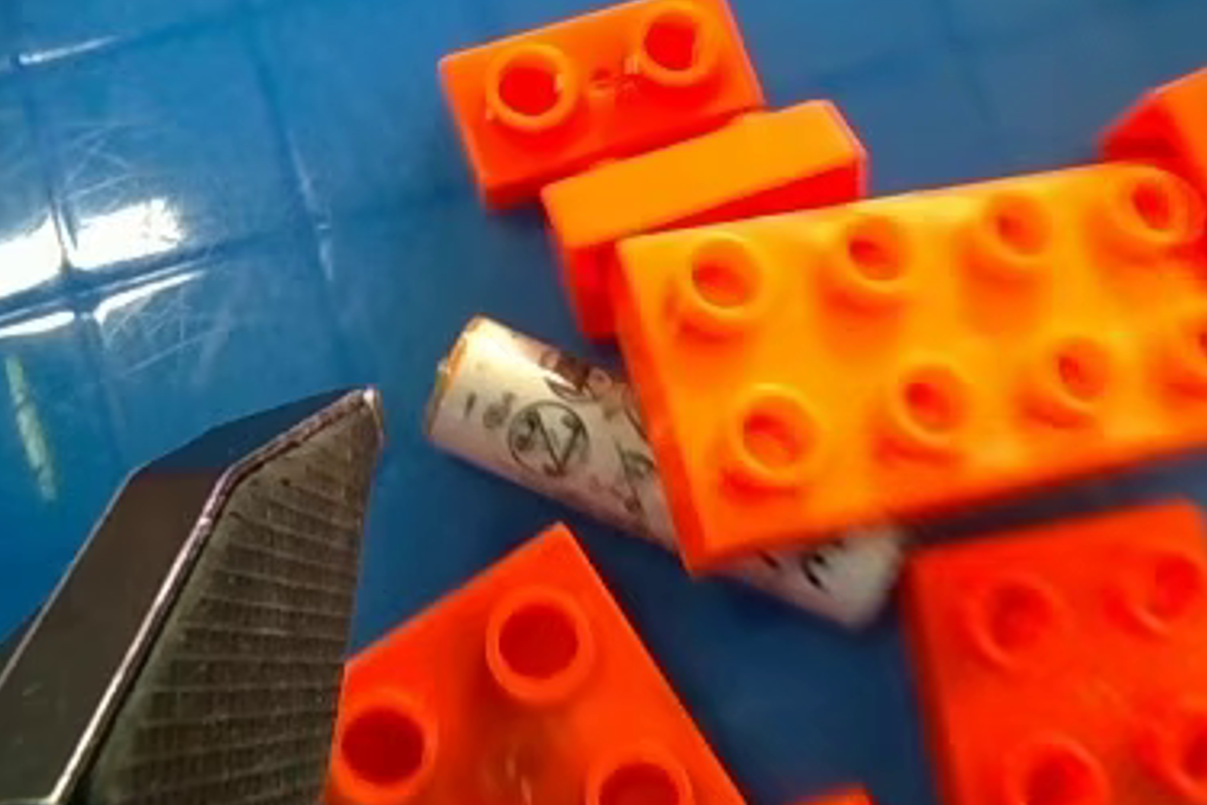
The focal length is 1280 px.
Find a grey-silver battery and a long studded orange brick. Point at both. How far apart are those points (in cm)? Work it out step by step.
Grey-silver battery: at (523, 410), depth ≈ 12.7 cm
Long studded orange brick: at (873, 362), depth ≈ 11.7 cm
Gap in the image plane ≈ 3.3 cm
Depth gap = 12.7 − 11.7 = 1.0 cm
Distance = √(gap in the image plane² + depth gap²) = √(3.3² + 1.0²) = 3.4 cm
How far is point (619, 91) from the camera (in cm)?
13.6
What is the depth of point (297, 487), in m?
0.085
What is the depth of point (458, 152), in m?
0.144
